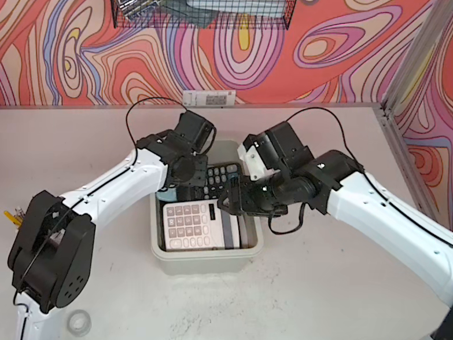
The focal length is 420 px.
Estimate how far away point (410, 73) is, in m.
1.159
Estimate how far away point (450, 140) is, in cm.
100.7
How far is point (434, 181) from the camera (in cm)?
107.3
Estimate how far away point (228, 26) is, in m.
1.080
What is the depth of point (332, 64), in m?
1.165
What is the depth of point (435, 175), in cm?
106.7
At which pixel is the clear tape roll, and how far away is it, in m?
(78, 321), 0.849 m
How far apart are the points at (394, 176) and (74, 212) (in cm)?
89.0
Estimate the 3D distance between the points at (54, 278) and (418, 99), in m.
1.063
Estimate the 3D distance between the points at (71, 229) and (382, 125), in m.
1.021
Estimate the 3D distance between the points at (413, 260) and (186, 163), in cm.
35.1
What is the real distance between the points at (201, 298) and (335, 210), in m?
0.420
